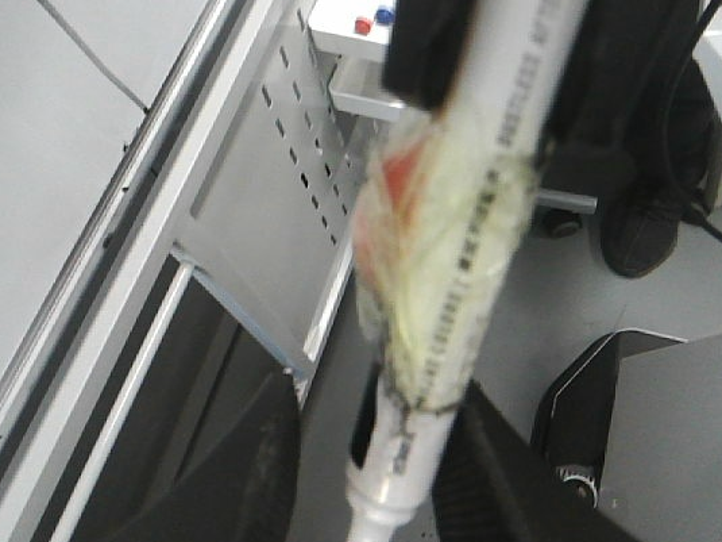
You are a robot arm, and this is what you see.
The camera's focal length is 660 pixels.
How far off is the spot at (118, 146) from whoever took this picture (cm)? Answer in JSON.
Answer: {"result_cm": 35.9}
Using depth, how far is the spot at (163, 250) from the spot at (81, 453) (cm)? Answer in JSON.
Answer: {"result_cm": 12.8}
Estimate the camera's range to the spot at (328, 379). Give it in cm. Answer in JSON.
Answer: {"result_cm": 116.2}
the camera and the spot at (163, 250) more than 32 cm apart? Answer in JSON.
Answer: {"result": true}
what depth is the spot at (719, 20) at
Give it in cm. Answer in JSON.
Answer: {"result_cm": 48.3}
Between the spot at (22, 348) and the spot at (328, 379), what's the distance (cm)? Answer in JSON.
Answer: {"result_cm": 85.4}
Length of the straight line joining the spot at (92, 23) and the spot at (118, 146) (cm)? Answer in JSON.
Answer: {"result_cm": 6.6}
What's the depth of the spot at (92, 23) in this frame (cm)? Answer in JSON.
Answer: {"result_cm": 31.9}
